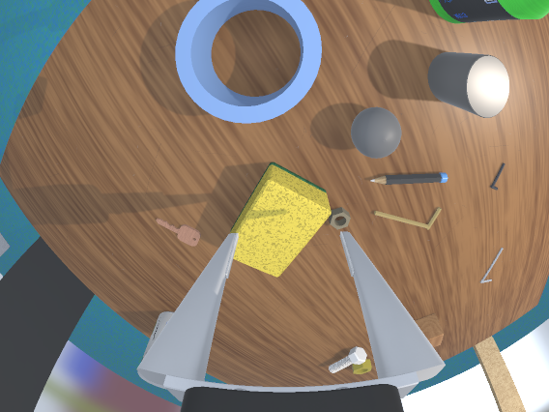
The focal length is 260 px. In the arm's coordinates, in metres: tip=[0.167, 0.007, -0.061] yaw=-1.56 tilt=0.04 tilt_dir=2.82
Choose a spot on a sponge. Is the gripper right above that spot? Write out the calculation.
Sponge: pixel (278, 220)
Where the gripper would land: (289, 205)
Gap right in the picture ~ -0.009 m
Gap up in the picture ~ -0.014 m
Picture right, in the arm's axes = (cos(yaw), sin(yaw)) = (cos(-1.56), sin(-1.56)) = (0.011, -1.000)
Picture up, in the arm's axes = (-sin(yaw), cos(yaw)) = (1.000, 0.011)
Move = gap right * picture right + gap up * picture up = -0.009 * (0.011, -1.000) + (-0.014) * (1.000, 0.011) = (-0.014, 0.009) m
New position = tip + move = (0.167, 0.007) + (-0.014, 0.009) = (0.153, 0.016) m
Length of the move = sqrt((-0.014)**2 + 0.009**2) = 0.017 m
Lined up (within 0.02 m)? 0.017 < 0.02, so yes
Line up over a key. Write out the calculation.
Key: pixel (183, 232)
Where the gripper would land: (289, 205)
Gap right in the picture ~ -0.124 m
Gap up in the picture ~ -0.061 m
Picture right, in the arm's axes = (cos(yaw), sin(yaw)) = (cos(-1.56), sin(-1.56)) = (0.011, -1.000)
Picture up, in the arm's axes = (-sin(yaw), cos(yaw)) = (1.000, 0.011)
Move = gap right * picture right + gap up * picture up = -0.124 * (0.011, -1.000) + (-0.061) * (1.000, 0.011) = (-0.062, 0.123) m
New position = tip + move = (0.167, 0.007) + (-0.062, 0.123) = (0.105, 0.130) m
Length of the move = sqrt((-0.062)**2 + 0.123**2) = 0.138 m
Lined up before the move (within 0.02 m)? 0.138 >= 0.02, so no
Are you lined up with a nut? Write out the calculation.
Nut: pixel (341, 221)
Where the gripper would land: (289, 205)
Gap right in the picture ~ 0.054 m
Gap up in the picture ~ -0.044 m
Picture right, in the arm's axes = (cos(yaw), sin(yaw)) = (cos(-1.56), sin(-1.56)) = (0.011, -1.000)
Picture up, in the arm's axes = (-sin(yaw), cos(yaw)) = (1.000, 0.011)
Move = gap right * picture right + gap up * picture up = 0.054 * (0.011, -1.000) + (-0.044) * (1.000, 0.011) = (-0.043, -0.054) m
New position = tip + move = (0.167, 0.007) + (-0.043, -0.054) = (0.124, -0.047) m
Length of the move = sqrt((-0.043)**2 + (-0.054)**2) = 0.069 m
Lined up (within 0.02 m)? 0.069 >= 0.02, so no
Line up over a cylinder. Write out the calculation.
Cylinder: pixel (470, 82)
Where the gripper would land: (289, 205)
Gap right in the picture ~ 0.131 m
Gap up in the picture ~ 0.111 m
Picture right, in the arm's axes = (cos(yaw), sin(yaw)) = (cos(-1.56), sin(-1.56)) = (0.011, -1.000)
Picture up, in the arm's axes = (-sin(yaw), cos(yaw)) = (1.000, 0.011)
Move = gap right * picture right + gap up * picture up = 0.131 * (0.011, -1.000) + 0.111 * (1.000, 0.011) = (0.112, -0.130) m
New position = tip + move = (0.167, 0.007) + (0.112, -0.130) = (0.279, -0.123) m
Length of the move = sqrt(0.112**2 + (-0.130)**2) = 0.172 m
Lined up before the move (within 0.02 m)? 0.172 >= 0.02, so no
